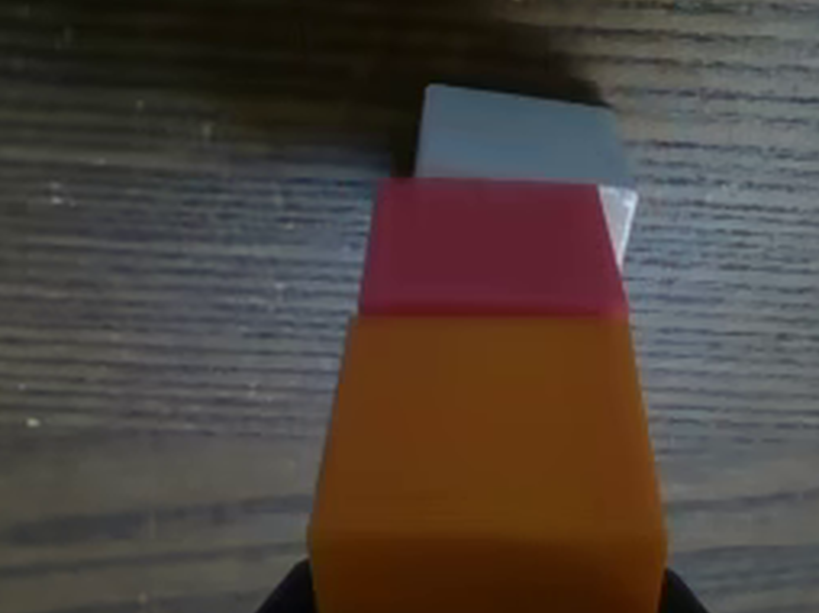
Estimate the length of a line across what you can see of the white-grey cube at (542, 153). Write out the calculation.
True span ~ 2.9 cm
Edge pixels: (423, 108), (634, 188)
Apparent span = sqrt((634 - 423)**2 + (188 - 108)**2) = 226 px
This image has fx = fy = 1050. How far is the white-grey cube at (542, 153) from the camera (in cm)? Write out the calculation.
Distance from the camera = focal length * true span / apparent span = 1050 * 2.9 / 226 = 13.5 cm
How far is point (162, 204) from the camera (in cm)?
15.0
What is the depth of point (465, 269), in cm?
10.1
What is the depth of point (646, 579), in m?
0.078
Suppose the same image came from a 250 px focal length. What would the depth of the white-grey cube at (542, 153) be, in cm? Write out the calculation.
Distance from the camera = focal length * true span / apparent span = 250 * 2.9 / 226 = 3.2 cm
